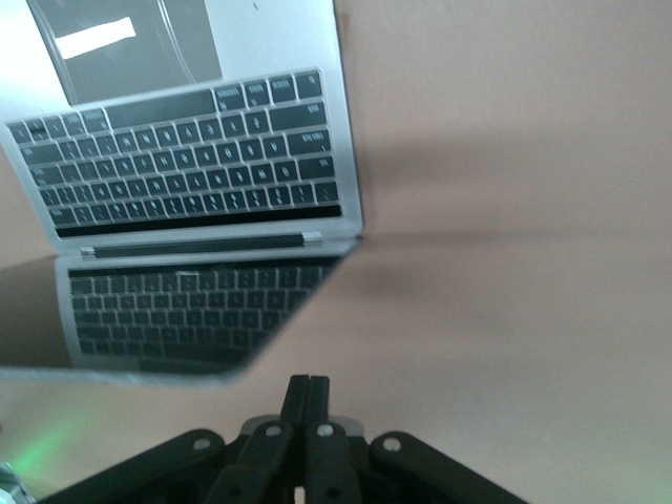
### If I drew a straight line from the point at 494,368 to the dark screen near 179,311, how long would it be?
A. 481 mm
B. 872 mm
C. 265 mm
C

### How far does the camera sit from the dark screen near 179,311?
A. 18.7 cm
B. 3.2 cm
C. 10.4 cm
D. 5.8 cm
A

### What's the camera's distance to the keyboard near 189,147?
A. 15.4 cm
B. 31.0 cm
B

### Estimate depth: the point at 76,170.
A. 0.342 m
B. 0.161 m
A

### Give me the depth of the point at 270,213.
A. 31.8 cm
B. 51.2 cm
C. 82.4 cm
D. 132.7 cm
A

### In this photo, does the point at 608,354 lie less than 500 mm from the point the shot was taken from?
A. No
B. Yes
B

